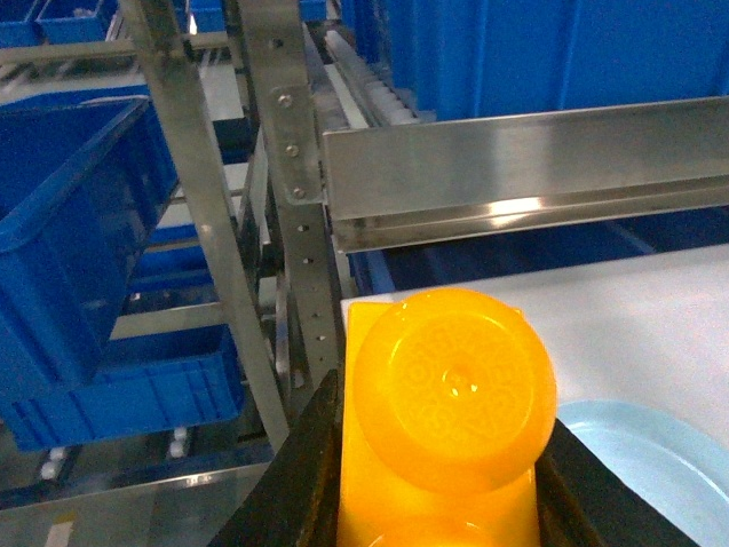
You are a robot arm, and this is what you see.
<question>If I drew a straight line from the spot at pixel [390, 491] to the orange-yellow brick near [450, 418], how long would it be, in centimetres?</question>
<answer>1.5 centimetres</answer>
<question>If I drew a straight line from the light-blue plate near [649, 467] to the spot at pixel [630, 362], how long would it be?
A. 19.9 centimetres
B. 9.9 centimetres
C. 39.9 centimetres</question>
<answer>B.</answer>
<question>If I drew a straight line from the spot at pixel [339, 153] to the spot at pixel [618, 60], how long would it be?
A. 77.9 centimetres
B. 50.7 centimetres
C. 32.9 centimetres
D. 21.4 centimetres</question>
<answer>D.</answer>
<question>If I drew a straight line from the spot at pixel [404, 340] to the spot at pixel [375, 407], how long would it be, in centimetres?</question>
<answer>1.0 centimetres</answer>
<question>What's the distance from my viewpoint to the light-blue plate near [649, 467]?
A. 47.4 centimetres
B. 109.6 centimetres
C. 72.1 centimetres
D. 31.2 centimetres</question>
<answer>D.</answer>
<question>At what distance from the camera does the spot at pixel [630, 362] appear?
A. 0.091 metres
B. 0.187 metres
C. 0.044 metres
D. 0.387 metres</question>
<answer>D.</answer>
